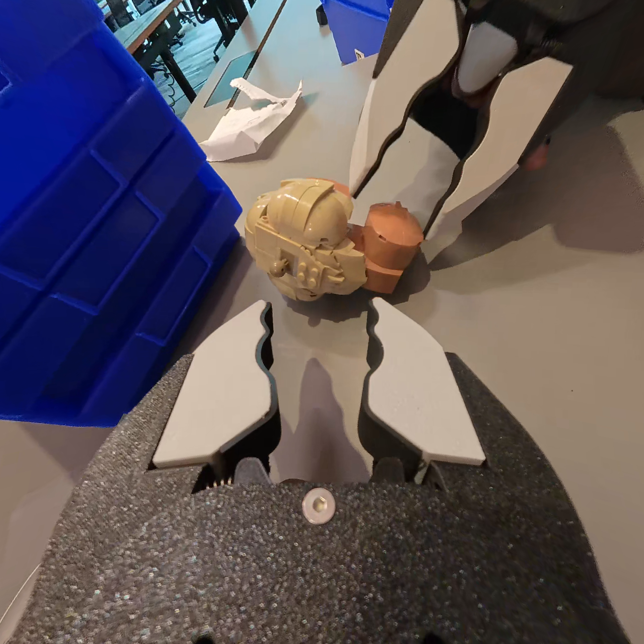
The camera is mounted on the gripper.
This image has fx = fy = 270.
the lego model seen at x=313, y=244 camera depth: 0.151 metres
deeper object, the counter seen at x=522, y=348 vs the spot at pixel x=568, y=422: The counter seen at x=522, y=348
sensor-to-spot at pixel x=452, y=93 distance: 0.171 metres
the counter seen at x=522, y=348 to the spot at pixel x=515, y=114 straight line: 0.118 metres
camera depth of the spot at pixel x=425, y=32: 0.129 metres
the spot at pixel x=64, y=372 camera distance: 0.161 metres
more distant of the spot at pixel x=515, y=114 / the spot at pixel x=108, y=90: The spot at pixel x=108, y=90
